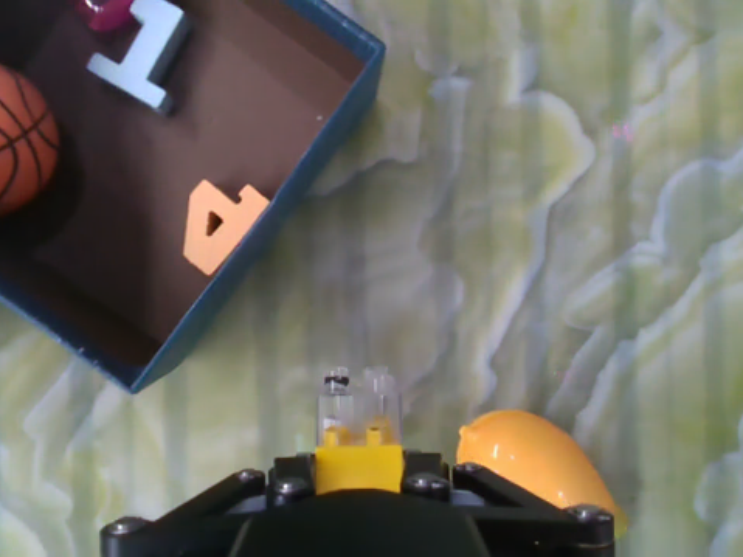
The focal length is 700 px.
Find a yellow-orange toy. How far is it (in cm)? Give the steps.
Pixel: (512, 441)
Edges: (467, 425), (607, 488)
Apparent span = sqrt((607 - 467)**2 + (488 - 425)**2) = 154 px
True span ~ 6.1 cm
Distance from the camera = focal length * true span / apparent span = 700 * 6.1 / 154 = 27.7 cm
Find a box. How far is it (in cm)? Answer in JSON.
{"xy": [270, 83], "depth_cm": 30.3}
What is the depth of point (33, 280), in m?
0.279
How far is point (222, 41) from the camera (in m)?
0.302
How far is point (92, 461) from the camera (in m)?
0.304
